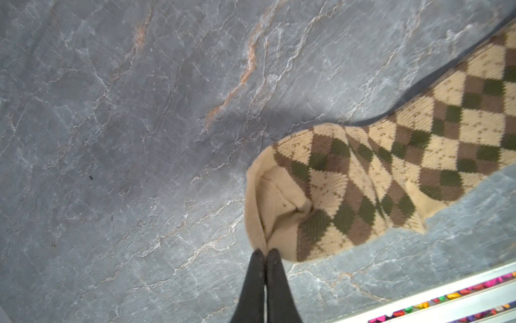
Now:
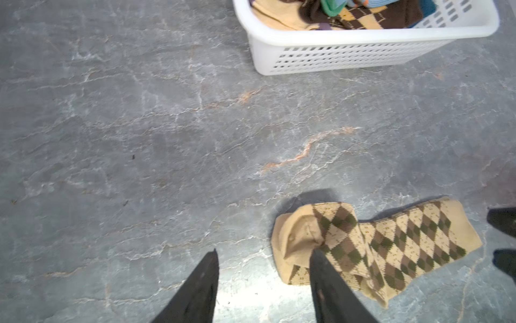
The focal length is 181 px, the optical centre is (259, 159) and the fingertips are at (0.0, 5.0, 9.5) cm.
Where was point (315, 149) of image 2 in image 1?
[264, 50]
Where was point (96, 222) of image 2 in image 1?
[104, 239]
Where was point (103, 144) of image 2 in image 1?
[65, 178]
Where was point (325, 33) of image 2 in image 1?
out of view
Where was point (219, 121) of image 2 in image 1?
[132, 92]
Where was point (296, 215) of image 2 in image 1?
[255, 176]
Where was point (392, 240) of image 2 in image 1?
[429, 129]
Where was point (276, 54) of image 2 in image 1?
out of view
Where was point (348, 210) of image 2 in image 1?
[327, 134]
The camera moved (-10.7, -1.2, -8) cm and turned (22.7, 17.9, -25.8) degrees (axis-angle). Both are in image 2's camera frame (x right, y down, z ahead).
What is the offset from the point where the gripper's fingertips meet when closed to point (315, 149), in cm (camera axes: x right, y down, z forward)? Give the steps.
Same point in image 1: (264, 50)
Lens distortion: small
With the camera's turn undone = (264, 50) rotated by (-22.7, -17.9, 25.8) degrees = (237, 130)
Disparity in x = 237 - 315 = -78 px
Pixels from centre = 237 - 259 = -22 px
Depth = (focal length · move right - pixels from centre · move ahead) / disparity = (181 · (-10.7) - (-22) · (-8)) / (-78) = (-1936.7 - 176) / (-78) = -2112.7 / (-78) = 27.1 cm
Right of the camera ≈ 8.4 cm
Down from the camera ≈ -1.3 cm
From the fingertips = (right, down, depth) - fingertips = (8.4, -1.3, 27.1) - (0.0, 5.0, 9.5) = (8.4, -6.3, 17.6) cm
Would closing now pinch that exact spot? no
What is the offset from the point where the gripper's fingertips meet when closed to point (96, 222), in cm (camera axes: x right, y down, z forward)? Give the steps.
Same point in image 1: (104, 239)
Lens distortion: small
With the camera's turn undone = (104, 239) rotated by (-22.7, -17.9, 25.8) degrees = (-189, 250)
Disparity in x = -189 - 96 = -285 px
Pixels from centre = -189 - 259 = -448 px
Depth = (focal length · move right - pixels from centre · move ahead) / disparity = (181 · (-10.7) - (-448) · (-8)) / (-285) = (-1936.7 - 3584) / (-285) = -5520.7 / (-285) = 19.4 cm
Right of the camera ≈ -17.5 cm
Down from the camera ≈ 6.3 cm
From the fingertips = (right, down, depth) - fingertips = (-17.5, 6.3, 19.4) - (0.0, 5.0, 9.5) = (-17.5, 1.3, 9.9) cm
Would closing now pinch that exact spot? no
